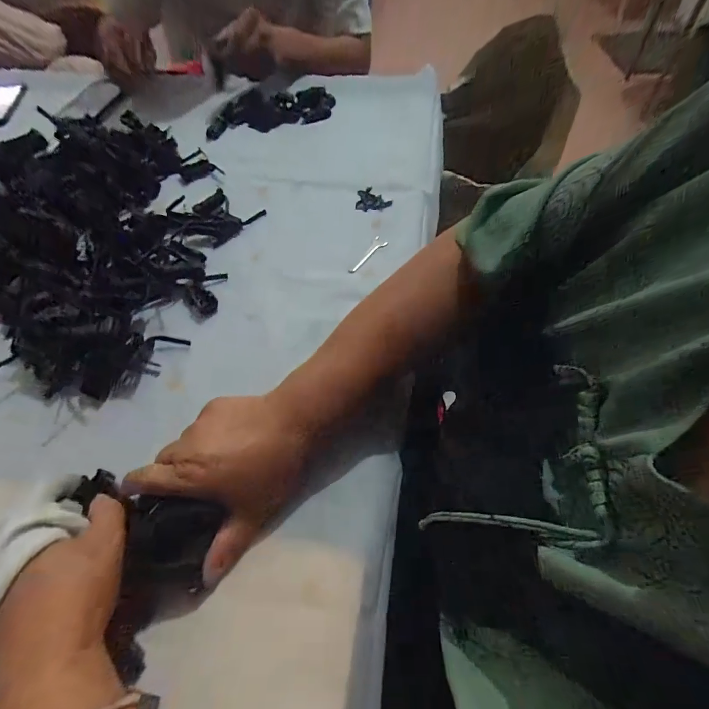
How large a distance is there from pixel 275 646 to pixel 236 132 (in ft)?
2.191

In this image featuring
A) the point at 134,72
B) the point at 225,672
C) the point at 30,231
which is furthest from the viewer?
the point at 134,72

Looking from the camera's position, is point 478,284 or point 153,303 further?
point 153,303

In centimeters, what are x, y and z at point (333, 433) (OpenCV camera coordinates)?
(-1.5, 5.9, 29.3)

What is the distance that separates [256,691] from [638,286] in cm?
31.0

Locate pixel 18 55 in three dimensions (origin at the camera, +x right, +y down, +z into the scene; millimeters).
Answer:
(-966, -860, 1142)

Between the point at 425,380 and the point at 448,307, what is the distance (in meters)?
0.055

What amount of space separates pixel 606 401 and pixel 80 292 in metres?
0.459

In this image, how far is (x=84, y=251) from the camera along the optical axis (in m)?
0.422

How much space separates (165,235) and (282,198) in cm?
14.6

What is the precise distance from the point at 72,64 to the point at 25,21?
259mm

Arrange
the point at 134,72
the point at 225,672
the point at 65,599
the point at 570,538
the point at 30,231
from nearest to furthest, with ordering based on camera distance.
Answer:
the point at 570,538, the point at 65,599, the point at 225,672, the point at 30,231, the point at 134,72

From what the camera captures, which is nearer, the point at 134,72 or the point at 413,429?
the point at 413,429

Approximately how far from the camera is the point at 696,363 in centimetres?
15.5

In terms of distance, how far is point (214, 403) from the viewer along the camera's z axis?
0.985 ft

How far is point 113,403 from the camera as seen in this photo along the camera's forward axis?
0.363 metres

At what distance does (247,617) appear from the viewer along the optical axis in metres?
0.263

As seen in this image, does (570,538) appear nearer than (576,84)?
Yes

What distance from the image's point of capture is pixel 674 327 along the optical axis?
16.3cm

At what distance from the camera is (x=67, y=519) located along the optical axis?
253 millimetres

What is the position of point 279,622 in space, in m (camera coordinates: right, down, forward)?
(-0.050, 0.176, 0.261)

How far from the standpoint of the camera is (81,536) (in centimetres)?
24.7

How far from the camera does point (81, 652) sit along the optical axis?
205mm
